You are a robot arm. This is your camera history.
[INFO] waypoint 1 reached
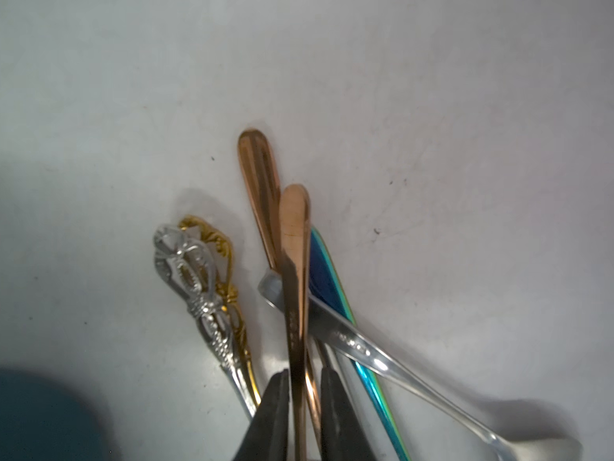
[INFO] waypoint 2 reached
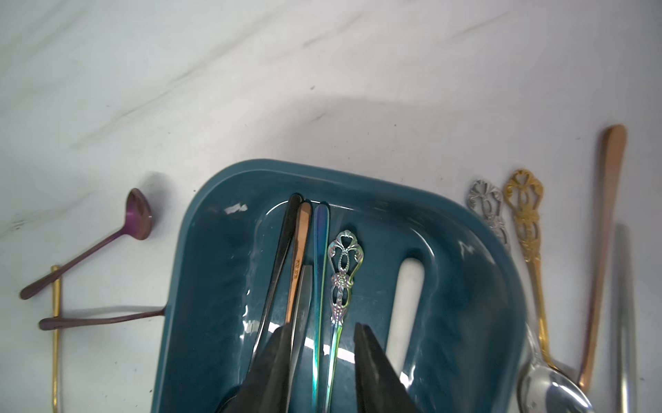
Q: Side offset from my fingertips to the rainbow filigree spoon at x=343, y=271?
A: My estimate is 0.014 m right.
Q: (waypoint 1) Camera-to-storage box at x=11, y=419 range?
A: 0.103 m.
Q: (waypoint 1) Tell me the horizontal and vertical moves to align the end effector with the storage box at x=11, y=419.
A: 0.116 m left and 0.019 m down should do it.
